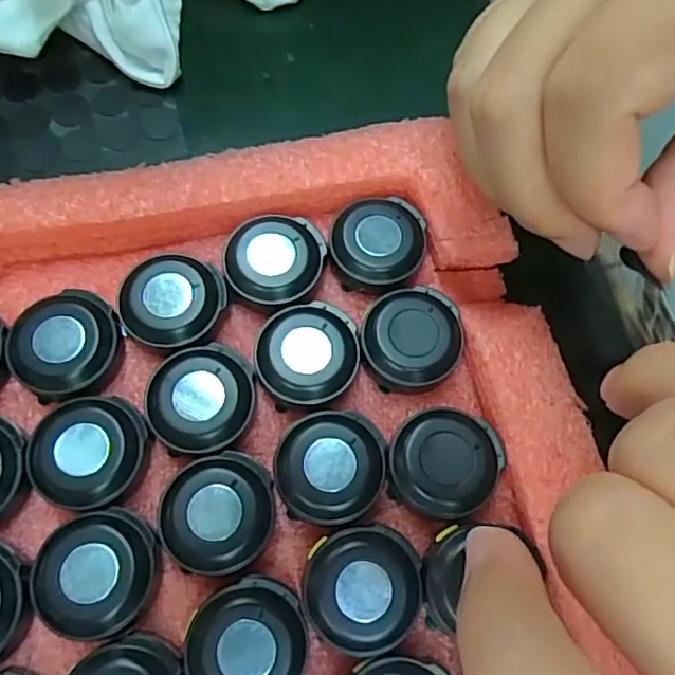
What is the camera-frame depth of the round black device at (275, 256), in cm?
18.8
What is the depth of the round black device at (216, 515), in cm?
16.3
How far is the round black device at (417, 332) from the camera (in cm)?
18.3
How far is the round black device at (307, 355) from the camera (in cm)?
17.9
